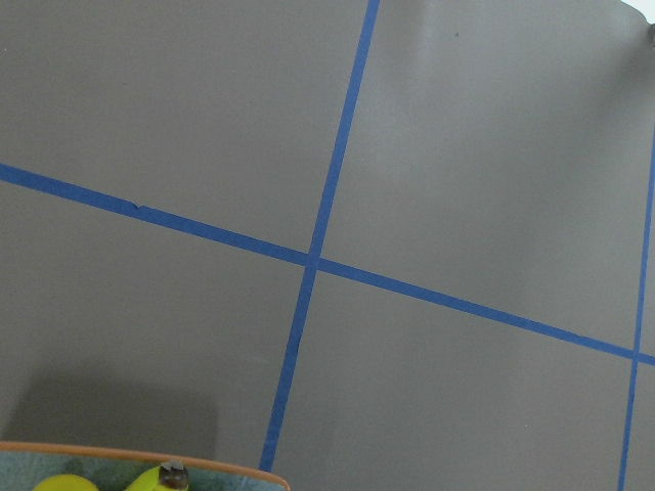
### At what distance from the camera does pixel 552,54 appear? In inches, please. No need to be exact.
Pixel 552,54 sits about 20 inches away.

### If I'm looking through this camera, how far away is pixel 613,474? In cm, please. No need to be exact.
The camera is 50 centimeters from pixel 613,474.

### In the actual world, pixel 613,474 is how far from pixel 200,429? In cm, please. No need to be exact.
Just about 44 centimeters.

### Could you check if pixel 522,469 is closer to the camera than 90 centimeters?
yes

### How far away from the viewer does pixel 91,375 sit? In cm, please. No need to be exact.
The camera is 31 centimeters from pixel 91,375.

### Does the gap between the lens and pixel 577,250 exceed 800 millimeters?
no

